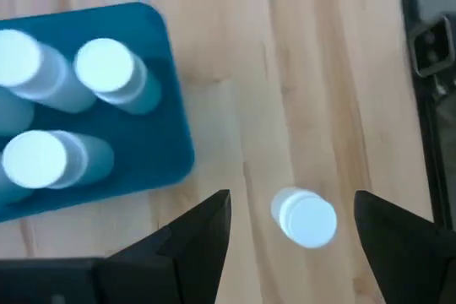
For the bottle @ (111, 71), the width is 1.5 inches.
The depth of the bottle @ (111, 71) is 7.0 inches.
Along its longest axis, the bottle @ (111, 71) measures 3.0 inches.
